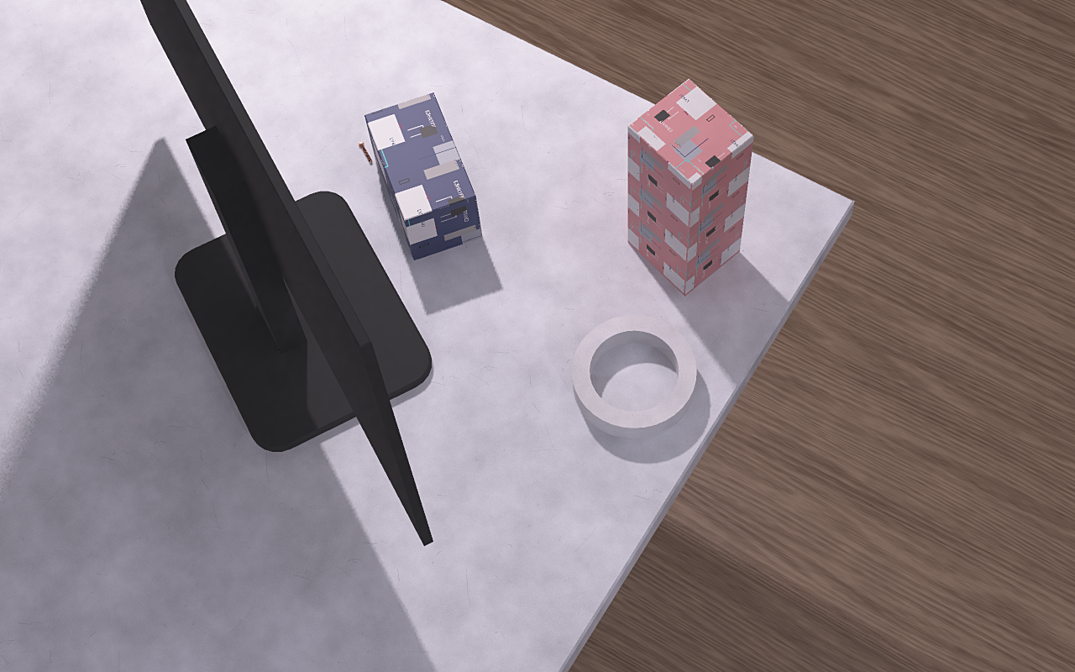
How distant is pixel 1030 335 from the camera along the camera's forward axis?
2.264 metres

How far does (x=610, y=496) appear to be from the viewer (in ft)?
4.639

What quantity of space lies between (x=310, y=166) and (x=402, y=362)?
0.753ft

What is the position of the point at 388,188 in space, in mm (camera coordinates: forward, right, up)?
(1529, -135, 134)

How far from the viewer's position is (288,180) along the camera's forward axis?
5.141 feet

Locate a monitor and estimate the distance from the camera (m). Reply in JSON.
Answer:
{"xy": [271, 248], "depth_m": 1.355}

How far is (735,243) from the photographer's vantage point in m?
1.486

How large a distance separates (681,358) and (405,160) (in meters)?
0.298

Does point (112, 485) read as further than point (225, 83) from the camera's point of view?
Yes

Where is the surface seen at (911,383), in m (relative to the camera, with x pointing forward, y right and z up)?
(2.242, 0.497, -0.063)

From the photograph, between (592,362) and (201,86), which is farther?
(592,362)

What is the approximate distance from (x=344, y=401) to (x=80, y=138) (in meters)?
0.390

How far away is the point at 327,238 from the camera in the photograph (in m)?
1.525

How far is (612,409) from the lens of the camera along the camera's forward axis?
1.423 meters

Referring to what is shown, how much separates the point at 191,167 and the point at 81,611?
43.1cm

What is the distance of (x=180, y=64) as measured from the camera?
1350 mm

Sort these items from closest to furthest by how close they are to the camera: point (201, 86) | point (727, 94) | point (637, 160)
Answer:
1. point (201, 86)
2. point (637, 160)
3. point (727, 94)

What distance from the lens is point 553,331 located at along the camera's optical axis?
1.485 metres
